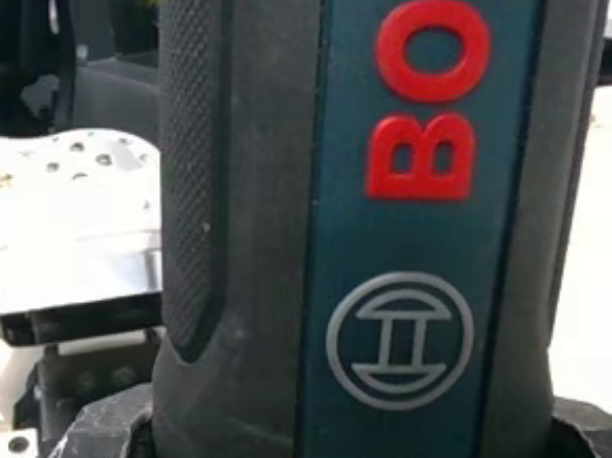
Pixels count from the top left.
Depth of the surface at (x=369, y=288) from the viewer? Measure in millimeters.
62
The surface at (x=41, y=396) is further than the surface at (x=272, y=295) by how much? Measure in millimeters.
139
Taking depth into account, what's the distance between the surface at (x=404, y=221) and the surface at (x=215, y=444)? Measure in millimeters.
24
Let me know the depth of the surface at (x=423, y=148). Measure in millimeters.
61
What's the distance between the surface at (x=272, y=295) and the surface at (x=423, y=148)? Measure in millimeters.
16
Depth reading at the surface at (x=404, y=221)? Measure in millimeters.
62
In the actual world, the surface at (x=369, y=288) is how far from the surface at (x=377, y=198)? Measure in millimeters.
7
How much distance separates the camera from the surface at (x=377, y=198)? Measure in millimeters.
61
